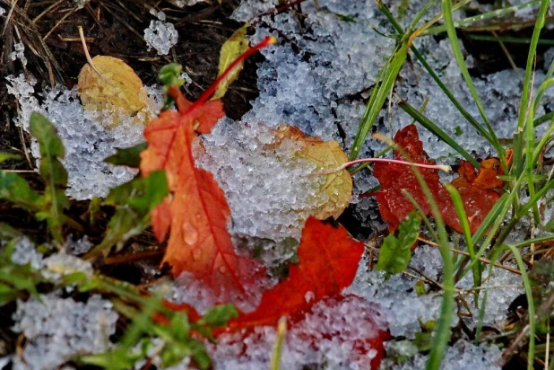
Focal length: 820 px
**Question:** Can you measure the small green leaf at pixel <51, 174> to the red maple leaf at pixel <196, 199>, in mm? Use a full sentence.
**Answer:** The segment joining the small green leaf at pixel <51, 174> and the red maple leaf at pixel <196, 199> has a length of 37 mm.

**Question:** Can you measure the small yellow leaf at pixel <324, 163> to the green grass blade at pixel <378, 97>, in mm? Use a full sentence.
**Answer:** The segment joining the small yellow leaf at pixel <324, 163> and the green grass blade at pixel <378, 97> has a length of 26 mm.

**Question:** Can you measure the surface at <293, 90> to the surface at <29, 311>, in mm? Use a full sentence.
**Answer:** The segment joining the surface at <293, 90> and the surface at <29, 311> has a length of 115 mm.

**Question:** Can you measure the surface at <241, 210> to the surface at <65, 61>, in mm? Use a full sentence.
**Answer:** The segment joining the surface at <241, 210> and the surface at <65, 61> has a length of 72 mm.

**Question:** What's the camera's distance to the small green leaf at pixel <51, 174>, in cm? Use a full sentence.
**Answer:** The camera is separated from the small green leaf at pixel <51, 174> by 20.6 cm.

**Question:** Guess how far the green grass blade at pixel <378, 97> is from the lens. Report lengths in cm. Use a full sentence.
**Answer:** In this image, the depth of the green grass blade at pixel <378, 97> is roughly 24.7 cm.

